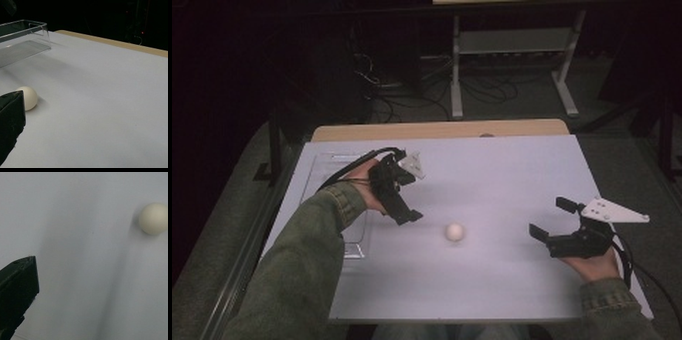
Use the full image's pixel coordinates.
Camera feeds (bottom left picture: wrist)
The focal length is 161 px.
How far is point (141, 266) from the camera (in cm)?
21.9
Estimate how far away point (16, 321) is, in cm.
6.8
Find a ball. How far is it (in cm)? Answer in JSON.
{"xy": [156, 219], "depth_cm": 19.0}
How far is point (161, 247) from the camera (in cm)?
21.9
